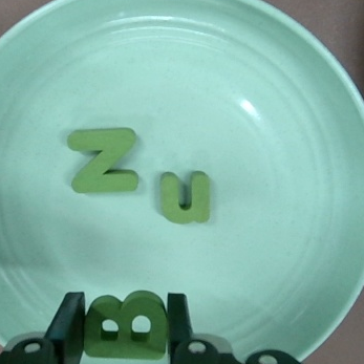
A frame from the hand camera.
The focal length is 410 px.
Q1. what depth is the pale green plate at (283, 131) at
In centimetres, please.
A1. 19.2 cm

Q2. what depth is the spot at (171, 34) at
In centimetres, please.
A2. 17.8 cm

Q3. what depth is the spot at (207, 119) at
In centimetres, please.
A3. 19.1 cm

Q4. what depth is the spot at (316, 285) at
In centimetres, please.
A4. 20.1 cm

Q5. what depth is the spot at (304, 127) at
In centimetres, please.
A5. 18.9 cm

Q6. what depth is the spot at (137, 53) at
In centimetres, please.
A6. 18.1 cm

